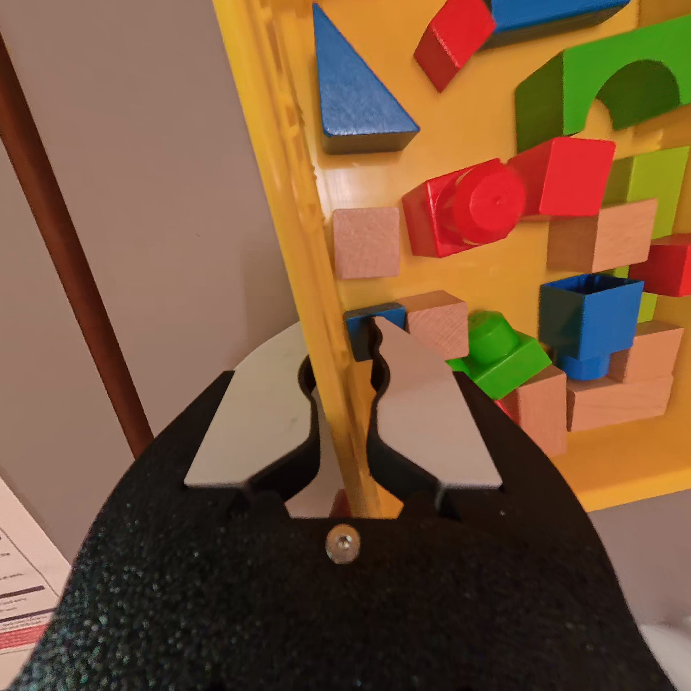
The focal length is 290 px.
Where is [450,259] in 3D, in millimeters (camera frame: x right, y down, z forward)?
(59, -49, 164)

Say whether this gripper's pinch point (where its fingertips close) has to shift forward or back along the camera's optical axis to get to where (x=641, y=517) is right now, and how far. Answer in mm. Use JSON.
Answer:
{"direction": "forward", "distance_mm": 118}

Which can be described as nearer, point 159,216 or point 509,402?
point 159,216

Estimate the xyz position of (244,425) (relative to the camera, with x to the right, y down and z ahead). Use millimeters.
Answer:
(-26, 21, 74)

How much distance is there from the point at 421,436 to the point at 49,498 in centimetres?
26.5

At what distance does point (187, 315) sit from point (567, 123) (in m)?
0.202

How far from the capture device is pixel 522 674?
0.121ft

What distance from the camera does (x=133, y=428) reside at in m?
0.186

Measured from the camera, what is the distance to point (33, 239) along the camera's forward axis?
143 millimetres

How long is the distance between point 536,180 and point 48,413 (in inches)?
11.51

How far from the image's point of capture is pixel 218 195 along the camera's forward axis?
147mm

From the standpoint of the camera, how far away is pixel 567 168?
0.409 feet

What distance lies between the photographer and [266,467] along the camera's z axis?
6.4 cm

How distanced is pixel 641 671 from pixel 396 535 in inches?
1.39

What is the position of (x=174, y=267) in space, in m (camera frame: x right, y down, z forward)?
(-0.092, -0.042, 0.156)

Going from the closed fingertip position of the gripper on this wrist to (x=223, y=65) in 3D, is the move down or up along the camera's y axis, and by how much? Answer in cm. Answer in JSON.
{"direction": "up", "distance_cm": 11.4}

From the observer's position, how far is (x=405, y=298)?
0.545ft

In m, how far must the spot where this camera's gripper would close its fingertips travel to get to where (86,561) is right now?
0.114

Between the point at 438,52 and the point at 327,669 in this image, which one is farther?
the point at 438,52

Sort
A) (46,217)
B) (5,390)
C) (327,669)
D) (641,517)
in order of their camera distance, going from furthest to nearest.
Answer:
1. (641,517)
2. (5,390)
3. (46,217)
4. (327,669)

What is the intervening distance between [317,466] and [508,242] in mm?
159

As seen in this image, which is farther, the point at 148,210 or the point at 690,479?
the point at 690,479

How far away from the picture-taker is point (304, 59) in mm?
128

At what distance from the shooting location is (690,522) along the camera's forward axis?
0.269m

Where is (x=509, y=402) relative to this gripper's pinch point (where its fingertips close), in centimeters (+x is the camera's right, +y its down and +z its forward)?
(9.9, 4.5, 3.2)

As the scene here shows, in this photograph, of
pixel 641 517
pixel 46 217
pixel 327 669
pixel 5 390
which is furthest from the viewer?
pixel 641 517

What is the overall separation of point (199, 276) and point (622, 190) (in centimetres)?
22.7
